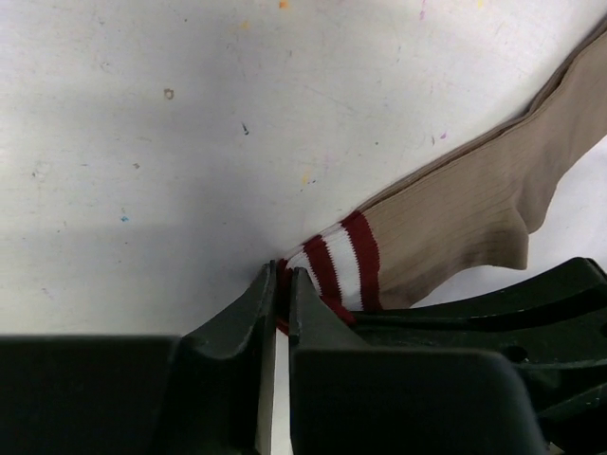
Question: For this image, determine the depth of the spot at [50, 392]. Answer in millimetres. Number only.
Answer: 31

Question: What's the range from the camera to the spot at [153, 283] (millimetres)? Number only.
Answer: 129

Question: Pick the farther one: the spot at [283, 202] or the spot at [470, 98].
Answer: spot at [470, 98]

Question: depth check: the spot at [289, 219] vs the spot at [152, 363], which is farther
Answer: spot at [289, 219]

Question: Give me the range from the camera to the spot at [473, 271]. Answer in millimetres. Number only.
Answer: 246

